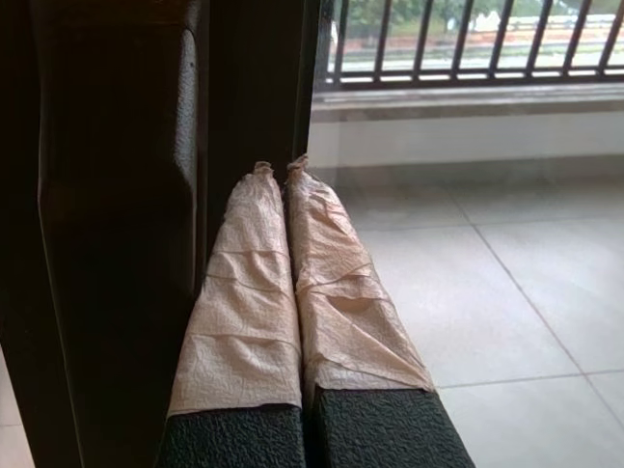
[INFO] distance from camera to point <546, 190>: 2.31 m
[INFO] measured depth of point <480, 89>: 2.29 m
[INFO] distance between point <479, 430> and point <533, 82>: 1.38 m
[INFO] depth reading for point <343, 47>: 2.10 m
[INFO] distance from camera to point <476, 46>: 2.26 m
